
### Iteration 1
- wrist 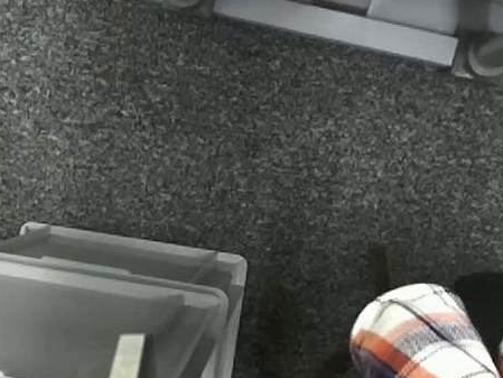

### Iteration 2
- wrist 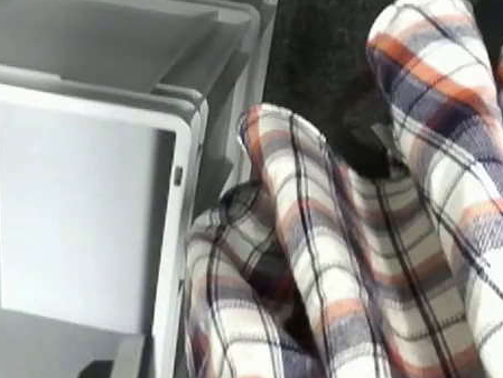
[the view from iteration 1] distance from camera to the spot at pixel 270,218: 1.26 m

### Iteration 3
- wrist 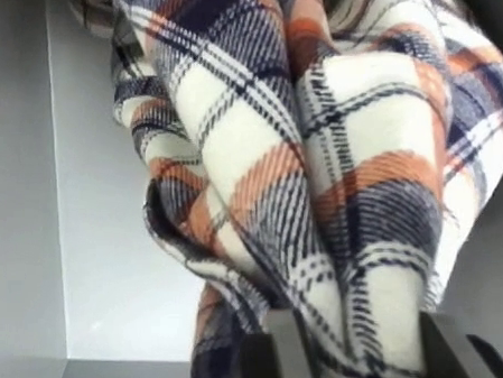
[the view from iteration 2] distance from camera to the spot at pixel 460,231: 0.42 m
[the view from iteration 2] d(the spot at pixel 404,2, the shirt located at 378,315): 0.28 m
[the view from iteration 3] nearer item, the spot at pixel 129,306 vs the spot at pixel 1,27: the spot at pixel 1,27
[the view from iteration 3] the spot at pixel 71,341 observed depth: 0.86 m
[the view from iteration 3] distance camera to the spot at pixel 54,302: 0.79 m
